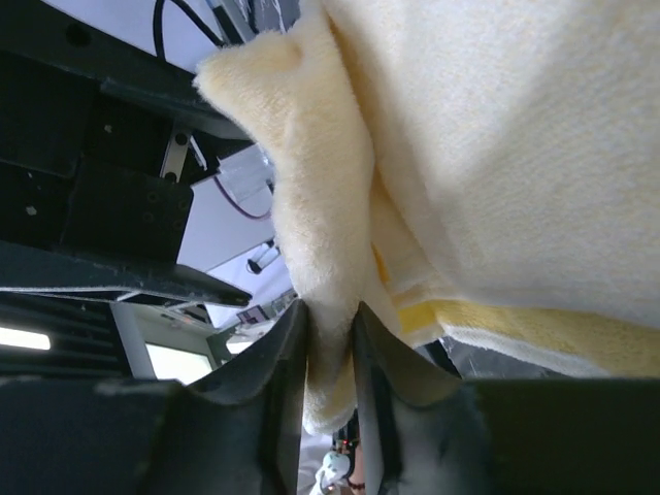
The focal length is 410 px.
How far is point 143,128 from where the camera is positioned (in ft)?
0.625

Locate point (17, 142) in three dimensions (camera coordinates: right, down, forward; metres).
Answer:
(-0.124, -0.043, 0.157)

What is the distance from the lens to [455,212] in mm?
102

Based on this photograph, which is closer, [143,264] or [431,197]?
[431,197]

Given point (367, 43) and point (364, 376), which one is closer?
point (364, 376)

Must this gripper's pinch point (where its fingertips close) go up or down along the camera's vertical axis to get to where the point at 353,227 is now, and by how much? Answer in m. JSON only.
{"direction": "up", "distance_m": 0.027}

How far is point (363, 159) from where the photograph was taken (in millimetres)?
133

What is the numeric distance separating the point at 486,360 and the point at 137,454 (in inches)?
6.21

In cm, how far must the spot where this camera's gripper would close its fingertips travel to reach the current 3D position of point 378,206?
4.1

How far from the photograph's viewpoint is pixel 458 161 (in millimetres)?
89

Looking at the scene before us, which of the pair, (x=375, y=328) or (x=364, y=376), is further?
(x=375, y=328)

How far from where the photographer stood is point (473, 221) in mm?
95

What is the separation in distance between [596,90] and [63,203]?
19.7 cm

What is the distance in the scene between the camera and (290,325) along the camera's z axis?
0.361 ft

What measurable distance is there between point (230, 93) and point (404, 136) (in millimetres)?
54

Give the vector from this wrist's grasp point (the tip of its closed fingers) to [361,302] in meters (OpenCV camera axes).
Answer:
(0.011, -0.003, -0.017)

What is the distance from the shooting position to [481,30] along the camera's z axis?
0.064 metres

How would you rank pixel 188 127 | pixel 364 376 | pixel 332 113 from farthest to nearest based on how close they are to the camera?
pixel 188 127
pixel 332 113
pixel 364 376

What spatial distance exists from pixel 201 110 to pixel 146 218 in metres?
0.074

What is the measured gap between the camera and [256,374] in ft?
0.253

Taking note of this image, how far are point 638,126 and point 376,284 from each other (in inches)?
4.43

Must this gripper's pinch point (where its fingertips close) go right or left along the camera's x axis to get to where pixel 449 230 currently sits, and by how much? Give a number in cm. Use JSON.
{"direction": "right", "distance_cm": 3.3}

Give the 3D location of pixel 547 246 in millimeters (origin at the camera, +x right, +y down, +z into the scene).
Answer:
(39, -1, 74)

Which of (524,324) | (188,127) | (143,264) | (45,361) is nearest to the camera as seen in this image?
(524,324)

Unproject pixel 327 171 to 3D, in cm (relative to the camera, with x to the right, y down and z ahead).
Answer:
(-0.2, -2.5, 12.8)

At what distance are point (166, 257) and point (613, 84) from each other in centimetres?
19.4

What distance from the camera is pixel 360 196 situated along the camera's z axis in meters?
0.134
